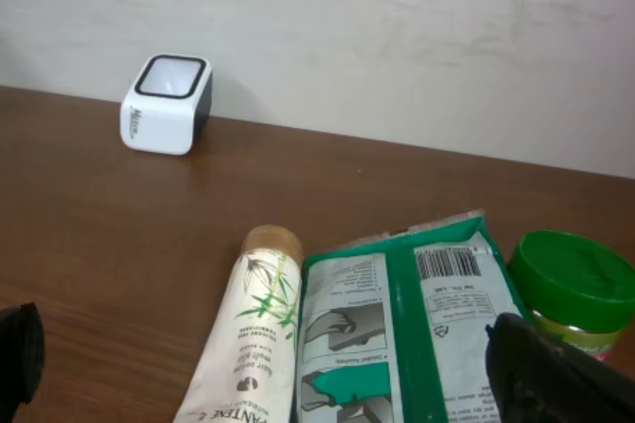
The remaining forward travel before the fingers are even with the tube at pixel 252,331 is 0.13m.
With respect to the fingers, the pouch at pixel 405,326 is located on the right.
With respect to the gripper tips, the lateral displacement of the jar at pixel 574,287 is 0.18m right.
To be level with the pouch at pixel 405,326, the gripper must still advance 0.13m.
Along the tool axis, the jar at pixel 574,287 sits beyond the tool tip by 0.13m.
